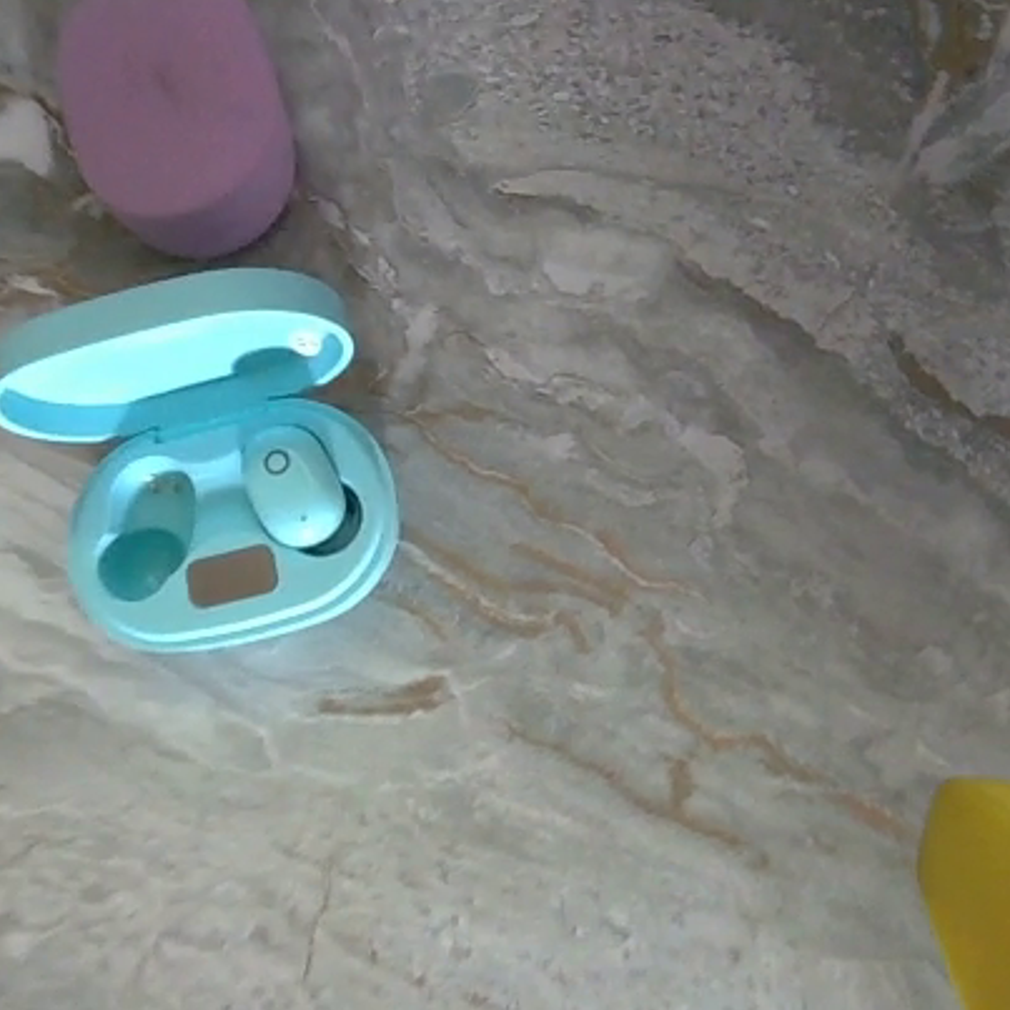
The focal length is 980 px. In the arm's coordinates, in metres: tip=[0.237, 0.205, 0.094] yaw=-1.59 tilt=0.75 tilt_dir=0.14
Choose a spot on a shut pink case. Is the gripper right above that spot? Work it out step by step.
Shut pink case: at (174, 101)
Where the gripper would land: (513, 800)
Gap right in the picture ≈ -0.054 m
Gap up in the picture ≈ 0.126 m
Picture right, in the arm's axes = (cos(yaw), sin(yaw)) = (cos(-1.59), sin(-1.59)) = (-0.019, -1.000)
Picture up, in the arm's axes = (-sin(yaw), cos(yaw)) = (1.000, -0.019)
Move = gap right · picture right + gap up · picture up = -0.054 · (-0.019, -1.000) + 0.126 · (1.000, -0.019) = (0.127, 0.052) m
New position = tip + move = (0.237, 0.205) + (0.127, 0.052) = (0.364, 0.257) m
Length of the move = √(0.127² + 0.052²) = 0.137 m
Lined up (within 0.02 m)? 0.137 ≥ 0.02, so no
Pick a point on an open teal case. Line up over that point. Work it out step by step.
Open teal case: at (216, 615)
Where the gripper would land: (513, 800)
Gap right in the picture ≈ -0.047 m
Gap up in the picture ≈ 0.031 m
Picture right, in the arm's axes = (cos(yaw), sin(yaw)) = (cos(-1.59), sin(-1.59)) = (-0.019, -1.000)
Picture up, in the arm's axes = (-sin(yaw), cos(yaw)) = (1.000, -0.019)
Move = gap right · picture right + gap up · picture up = -0.047 · (-0.019, -1.000) + 0.031 · (1.000, -0.019) = (0.032, 0.046) m
New position = tip + move = (0.237, 0.205) + (0.032, 0.046) = (0.269, 0.251) m
Length of the move = √(0.032² + 0.046²) = 0.056 m
Lined up before the move (within 0.02 m)? 0.056 ≥ 0.02, so no
